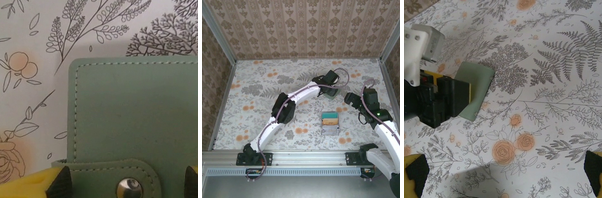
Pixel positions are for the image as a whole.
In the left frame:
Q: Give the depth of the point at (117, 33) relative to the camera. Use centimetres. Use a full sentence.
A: From the viewpoint of this photo, the point at (117, 33) is 12.5 centimetres away.
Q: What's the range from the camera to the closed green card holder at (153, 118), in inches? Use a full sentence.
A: Along the camera's viewing axis, the closed green card holder at (153, 118) is 3.9 inches out.
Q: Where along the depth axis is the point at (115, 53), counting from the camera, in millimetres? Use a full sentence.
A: Seen from the camera, the point at (115, 53) lies at a depth of 124 millimetres.
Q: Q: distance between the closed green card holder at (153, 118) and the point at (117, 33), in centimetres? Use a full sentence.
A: The closed green card holder at (153, 118) and the point at (117, 33) are 4.9 centimetres apart.
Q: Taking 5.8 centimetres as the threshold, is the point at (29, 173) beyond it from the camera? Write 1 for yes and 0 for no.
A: 1
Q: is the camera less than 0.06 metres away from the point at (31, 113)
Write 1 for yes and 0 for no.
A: 0
